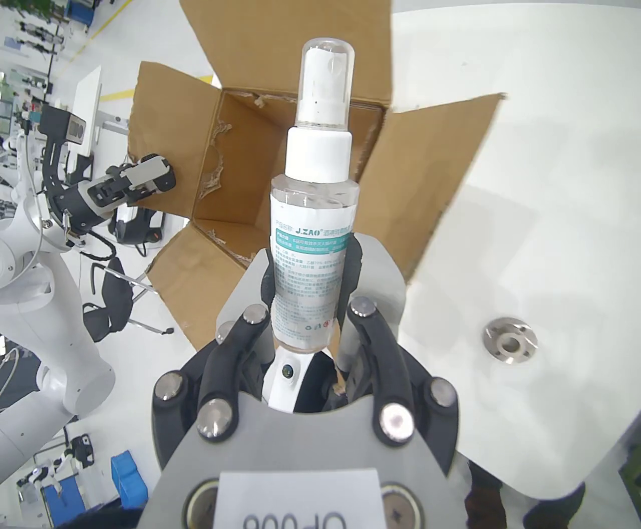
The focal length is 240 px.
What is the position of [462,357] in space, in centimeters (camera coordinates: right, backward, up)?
(21.3, -31.8, -13.4)

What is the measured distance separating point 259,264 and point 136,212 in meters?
2.17

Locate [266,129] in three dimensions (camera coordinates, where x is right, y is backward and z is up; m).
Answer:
(-0.082, -0.463, 0.255)

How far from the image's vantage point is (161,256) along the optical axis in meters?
0.43

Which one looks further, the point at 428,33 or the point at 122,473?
the point at 122,473

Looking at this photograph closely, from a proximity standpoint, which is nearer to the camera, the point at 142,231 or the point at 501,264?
the point at 501,264

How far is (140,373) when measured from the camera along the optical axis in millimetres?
2432

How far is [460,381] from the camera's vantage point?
31.9cm

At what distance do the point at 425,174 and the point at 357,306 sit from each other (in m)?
0.13

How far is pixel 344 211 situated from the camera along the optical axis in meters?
0.10

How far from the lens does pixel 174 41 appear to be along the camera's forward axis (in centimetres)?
202.4

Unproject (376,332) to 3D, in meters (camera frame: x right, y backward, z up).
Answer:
(0.021, -0.073, -0.022)

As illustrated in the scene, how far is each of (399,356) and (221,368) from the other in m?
0.05

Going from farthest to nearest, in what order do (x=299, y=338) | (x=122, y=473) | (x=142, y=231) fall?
(x=122, y=473) > (x=142, y=231) > (x=299, y=338)

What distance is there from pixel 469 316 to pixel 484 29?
39.0 centimetres

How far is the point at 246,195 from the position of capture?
0.51 m

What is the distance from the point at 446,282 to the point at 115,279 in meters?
1.99

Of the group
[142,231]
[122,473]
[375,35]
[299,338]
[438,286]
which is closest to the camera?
[299,338]

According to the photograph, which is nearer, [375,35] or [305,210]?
[305,210]

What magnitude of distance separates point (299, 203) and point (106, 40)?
560.9 cm

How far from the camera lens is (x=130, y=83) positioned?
2609 millimetres

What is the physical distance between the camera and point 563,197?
0.25m

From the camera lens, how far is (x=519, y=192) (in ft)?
0.91
